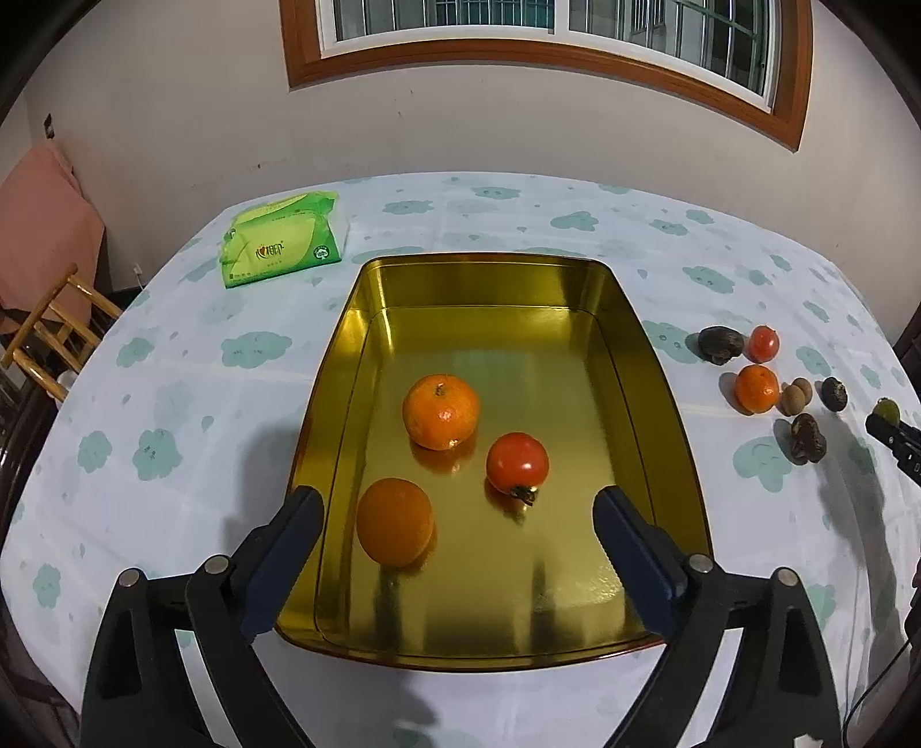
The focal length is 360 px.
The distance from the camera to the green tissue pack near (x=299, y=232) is 28.7cm.
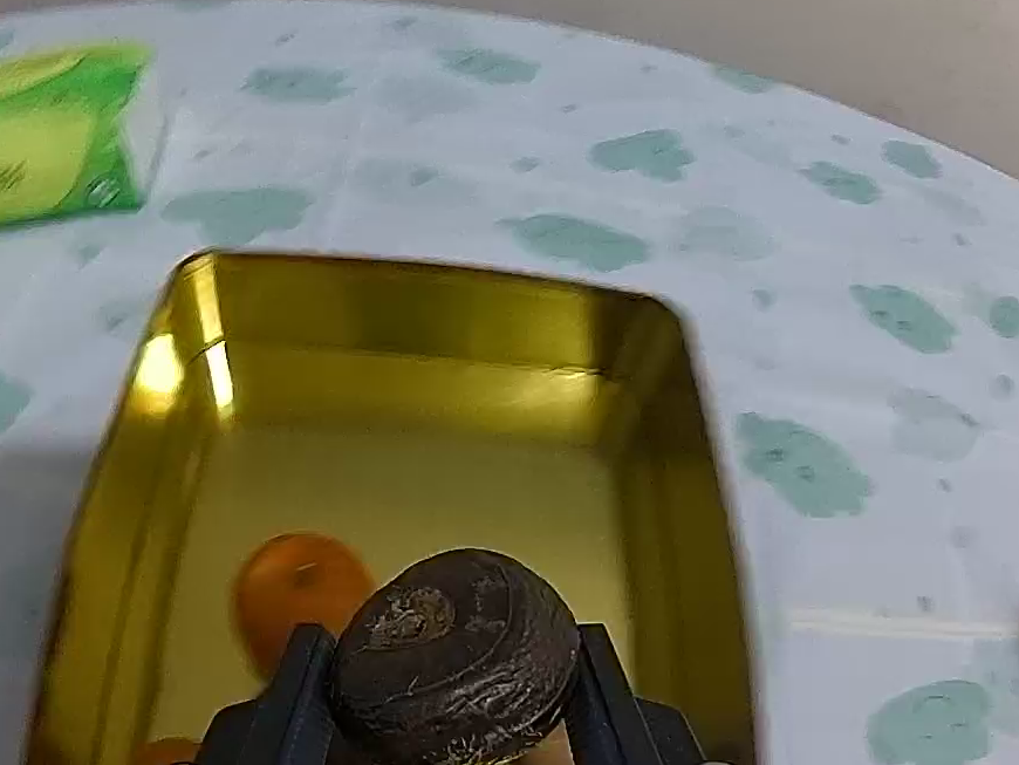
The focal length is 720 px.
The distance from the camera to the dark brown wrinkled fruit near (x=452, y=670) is 9.6cm.
